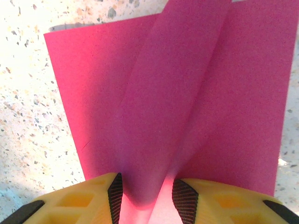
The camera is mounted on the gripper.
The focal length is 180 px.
**Say the depth of the sheet near <163, 93>. (Unit: m)**
Measured from the camera, the sheet near <163, 93> is 0.074 m away.

**which direction should the robot hand go, and how much, to face the sheet near <163, 93> straight on
(Unit: m)**
Before approaching the sheet near <163, 93>, the arm must first move 0.004 m right and 0.047 m up.

